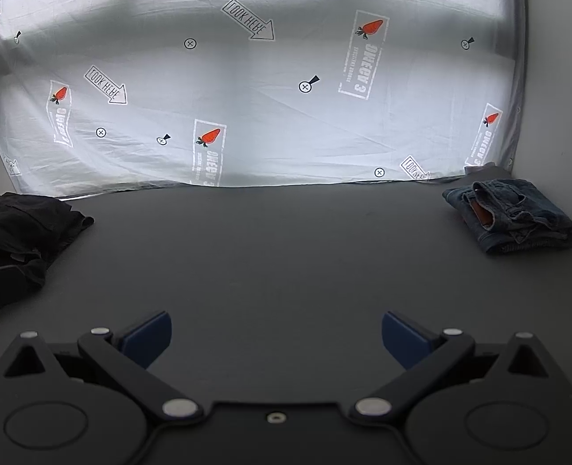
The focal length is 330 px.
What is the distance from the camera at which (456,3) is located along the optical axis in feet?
2.167

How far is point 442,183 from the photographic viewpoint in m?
0.959

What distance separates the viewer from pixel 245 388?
398 millimetres

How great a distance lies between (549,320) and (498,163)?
0.697 m

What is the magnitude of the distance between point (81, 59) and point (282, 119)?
0.595m

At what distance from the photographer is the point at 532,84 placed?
74.0 cm

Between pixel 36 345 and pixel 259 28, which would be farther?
pixel 259 28

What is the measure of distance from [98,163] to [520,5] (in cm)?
141.0

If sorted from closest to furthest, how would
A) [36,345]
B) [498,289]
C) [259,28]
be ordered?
1. [36,345]
2. [498,289]
3. [259,28]

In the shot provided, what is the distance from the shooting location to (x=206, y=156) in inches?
34.26

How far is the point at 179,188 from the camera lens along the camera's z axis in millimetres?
926

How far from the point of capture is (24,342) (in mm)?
68

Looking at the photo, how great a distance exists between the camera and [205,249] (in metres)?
0.667

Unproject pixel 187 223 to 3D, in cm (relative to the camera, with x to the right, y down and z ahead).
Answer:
(-23.2, -2.2, 75.5)

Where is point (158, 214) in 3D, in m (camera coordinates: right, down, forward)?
(-0.322, -0.046, 0.794)

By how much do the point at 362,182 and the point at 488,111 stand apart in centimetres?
49.6

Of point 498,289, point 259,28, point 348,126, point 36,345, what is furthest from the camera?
point 348,126

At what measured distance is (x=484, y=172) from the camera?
37.64 inches

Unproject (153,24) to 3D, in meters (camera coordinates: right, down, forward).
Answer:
(-0.331, -0.528, 0.670)

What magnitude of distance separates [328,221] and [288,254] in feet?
0.518

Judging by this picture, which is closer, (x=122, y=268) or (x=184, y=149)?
(x=122, y=268)

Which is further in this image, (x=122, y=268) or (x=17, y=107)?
(x=17, y=107)

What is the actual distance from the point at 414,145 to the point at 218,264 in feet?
2.152
